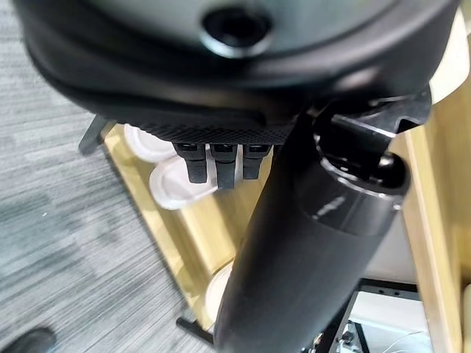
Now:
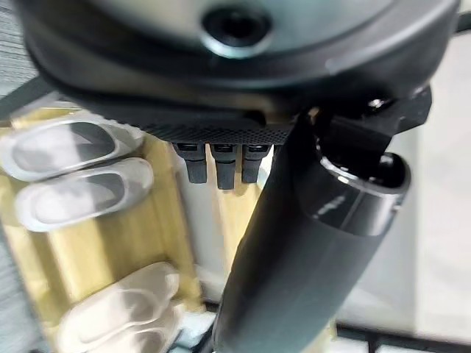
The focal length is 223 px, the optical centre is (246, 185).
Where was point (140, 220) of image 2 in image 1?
[250, 194]
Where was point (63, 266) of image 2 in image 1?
[195, 241]
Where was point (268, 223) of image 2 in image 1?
on the gripper
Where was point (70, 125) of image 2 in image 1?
hidden
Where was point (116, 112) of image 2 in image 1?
on the gripper
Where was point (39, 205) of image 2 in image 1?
[168, 185]
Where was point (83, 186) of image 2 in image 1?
hidden
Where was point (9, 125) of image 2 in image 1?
hidden
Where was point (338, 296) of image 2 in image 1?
on the gripper
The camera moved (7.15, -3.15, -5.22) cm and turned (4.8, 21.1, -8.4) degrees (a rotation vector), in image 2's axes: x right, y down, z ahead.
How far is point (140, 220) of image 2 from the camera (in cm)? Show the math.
Same point in image 1: (250, 194)
Lens distortion: small
Corrected for the turn = (250, 194) rotated by (-4.8, -21.1, 8.4) degrees = (162, 208)
Parallax in x = 162 − 140 = 22 px
Pixels from centre = 162 − 246 = -84 px
Depth = (focal length × move right − pixels from centre × move ahead) ÷ parallax = (223 × 7.15 − (-84) × (-5.22)) ÷ 22 = (1594.45 − 438.48) ÷ 22 = 1155.97 ÷ 22 = 52.5 cm
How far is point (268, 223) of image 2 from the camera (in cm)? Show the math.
Same point in image 1: it moves with the camera, so can't triangulate
Depth by eye ≈ 6.3 cm
